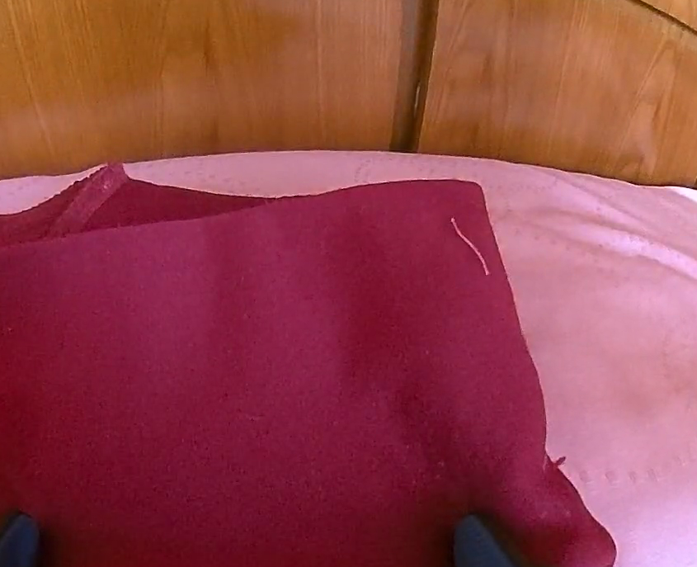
### Distance from camera to the headboard @ (161, 33): does it exceed 100mm?
yes

### Distance from camera to the surface at (521, 9): does it exceed 200mm?
yes

### Distance from camera to the folded sleeve @ (121, 355): does it exceed 60mm?
yes

